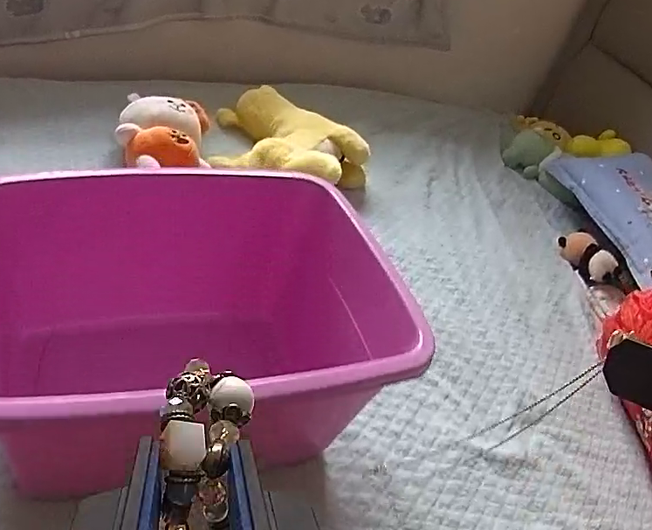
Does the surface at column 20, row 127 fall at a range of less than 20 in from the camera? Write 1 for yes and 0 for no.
0

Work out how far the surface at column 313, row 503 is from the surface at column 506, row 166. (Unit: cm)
My estimate is 104.2 cm.

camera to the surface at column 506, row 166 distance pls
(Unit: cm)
Estimated at 128.3 cm.

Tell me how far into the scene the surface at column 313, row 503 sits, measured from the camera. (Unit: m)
Its depth is about 0.480 m.

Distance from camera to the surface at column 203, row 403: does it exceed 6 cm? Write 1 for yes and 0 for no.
1

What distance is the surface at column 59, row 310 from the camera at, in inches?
Its depth is about 20.1 in.

